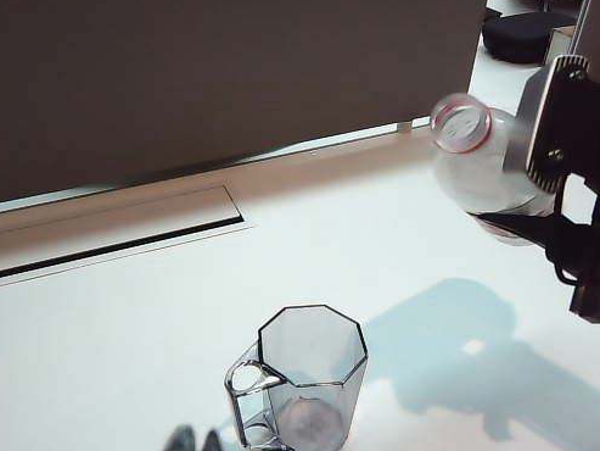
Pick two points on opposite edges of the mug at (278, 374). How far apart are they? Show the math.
Real span ≈ 9.0 cm
Edge pixels: (234, 363), (356, 396)
Span in the image = √((356 - 234)² + (396 - 363)²) = 126 px
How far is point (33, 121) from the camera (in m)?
0.661
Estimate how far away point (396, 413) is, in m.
0.469
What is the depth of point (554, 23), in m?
1.102
